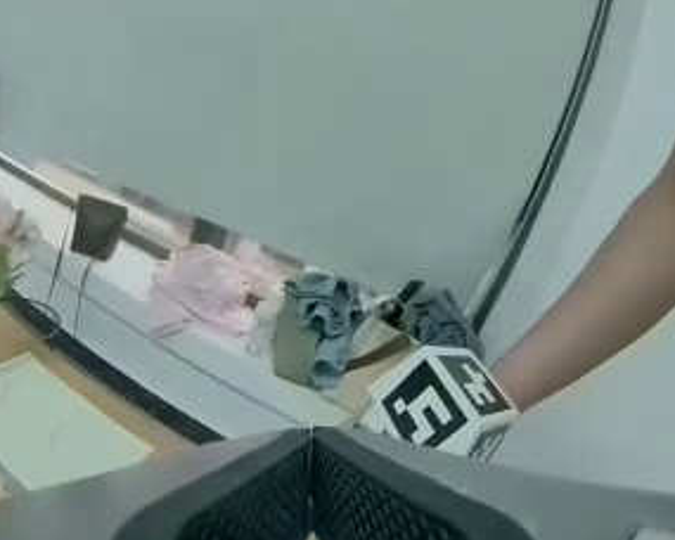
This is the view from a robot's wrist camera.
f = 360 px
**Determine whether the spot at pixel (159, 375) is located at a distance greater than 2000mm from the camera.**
No

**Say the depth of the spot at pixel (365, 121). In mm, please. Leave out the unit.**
1003

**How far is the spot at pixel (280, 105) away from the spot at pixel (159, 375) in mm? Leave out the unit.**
911

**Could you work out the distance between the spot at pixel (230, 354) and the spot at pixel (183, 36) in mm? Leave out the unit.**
1061

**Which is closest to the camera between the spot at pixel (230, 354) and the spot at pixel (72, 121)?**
spot at pixel (230, 354)

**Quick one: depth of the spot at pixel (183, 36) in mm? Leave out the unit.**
1021

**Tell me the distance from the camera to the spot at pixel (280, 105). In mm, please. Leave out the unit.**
1029

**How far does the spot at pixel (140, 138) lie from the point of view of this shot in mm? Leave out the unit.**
1125

